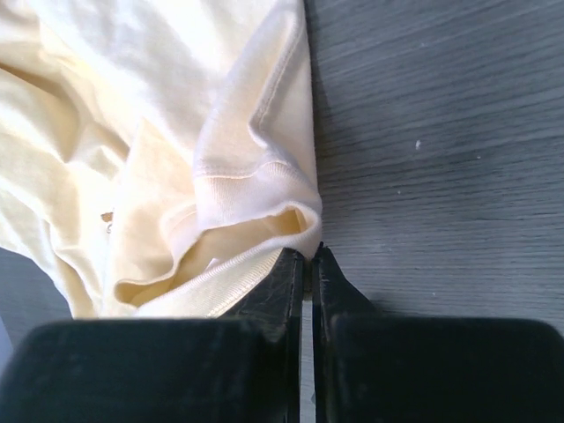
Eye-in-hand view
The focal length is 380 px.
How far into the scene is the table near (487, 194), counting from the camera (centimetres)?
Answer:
~15.3 cm
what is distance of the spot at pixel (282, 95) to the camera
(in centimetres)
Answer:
~17.8 cm
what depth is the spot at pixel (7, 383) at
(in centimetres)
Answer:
~3.3 cm
